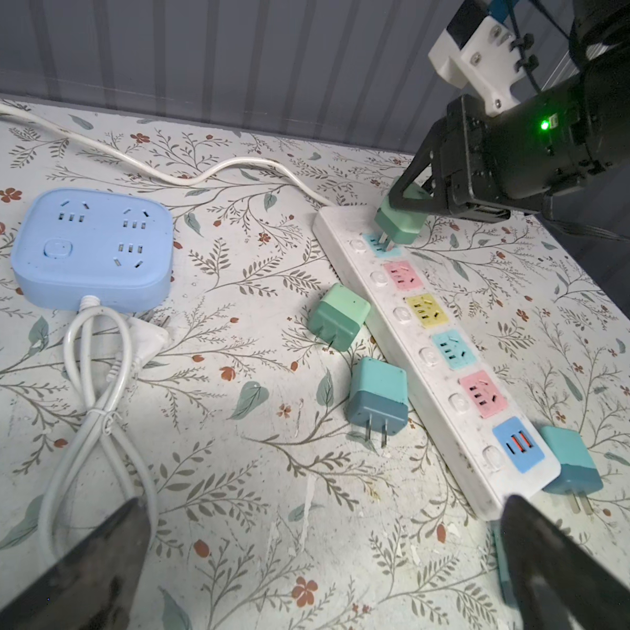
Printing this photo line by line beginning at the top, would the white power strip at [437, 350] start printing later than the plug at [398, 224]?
yes

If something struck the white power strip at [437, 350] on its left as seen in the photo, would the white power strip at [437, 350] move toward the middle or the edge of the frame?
the edge

